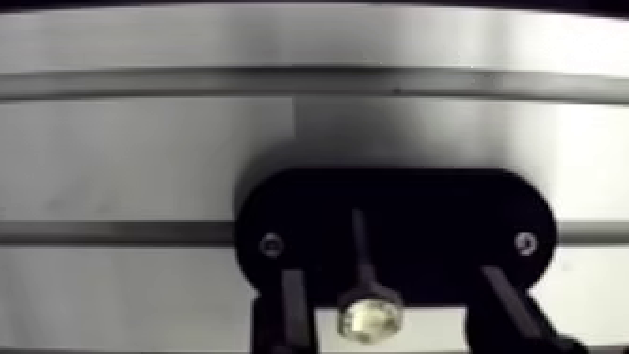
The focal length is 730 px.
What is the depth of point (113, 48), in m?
0.214
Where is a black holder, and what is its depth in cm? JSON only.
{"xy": [460, 209], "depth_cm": 22.2}
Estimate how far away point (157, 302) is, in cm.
24.5
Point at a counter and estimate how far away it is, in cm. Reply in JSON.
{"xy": [36, 147], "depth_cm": 22.6}
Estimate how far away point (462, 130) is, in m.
0.222
